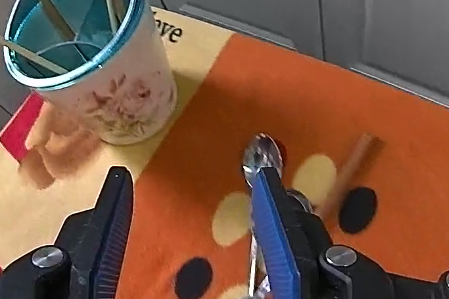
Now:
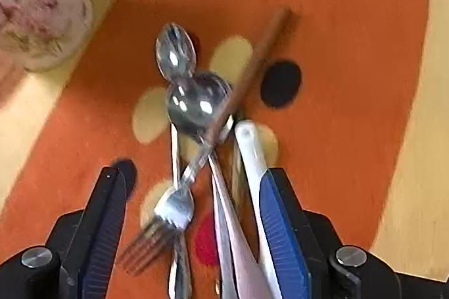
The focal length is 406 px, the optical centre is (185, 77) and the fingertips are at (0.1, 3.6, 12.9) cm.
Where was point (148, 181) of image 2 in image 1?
[223, 283]
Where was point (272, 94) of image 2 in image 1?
[349, 219]
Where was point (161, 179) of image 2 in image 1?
[235, 283]
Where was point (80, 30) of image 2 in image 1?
[165, 114]
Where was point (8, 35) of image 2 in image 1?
[96, 118]
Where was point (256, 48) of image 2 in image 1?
[341, 172]
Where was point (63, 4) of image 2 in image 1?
[154, 92]
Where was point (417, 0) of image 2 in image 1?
out of view
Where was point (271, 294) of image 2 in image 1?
out of view
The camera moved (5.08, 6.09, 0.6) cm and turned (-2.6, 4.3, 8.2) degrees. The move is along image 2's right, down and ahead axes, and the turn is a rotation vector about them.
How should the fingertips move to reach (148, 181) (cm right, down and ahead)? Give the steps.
In image 1: (223, 283)
Lens distortion: too large to triangulate
Depth by eye ≈ 26.1 cm
Right of the camera = (x − centre x) × depth / focal length = (148 − 185) × 26.1 / 406 = -2.4 cm
Down from the camera = (y − centre y) × depth / focal length = (181 − 77) × 26.1 / 406 = 6.7 cm
Offset = (right, down, depth) − fingertips = (-2.4, 6.7, 26.1) − (0.1, 3.6, 12.9) = (-2.5, 3.1, 13.2) cm
Between the fingers? no
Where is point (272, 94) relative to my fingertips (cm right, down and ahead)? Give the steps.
In image 1: (349, 219)
Lens distortion: too large to triangulate
Depth by eye ≈ 26.4 cm
Right of the camera = (x − centre x) × depth / focal length = (272 − 185) × 26.4 / 406 = 5.7 cm
Down from the camera = (y − centre y) × depth / focal length = (94 − 77) × 26.4 / 406 = 1.1 cm
Offset = (right, down, depth) − fingertips = (5.7, 1.1, 26.4) − (0.1, 3.6, 12.9) = (5.6, -2.5, 13.5) cm
Between the fingers? no
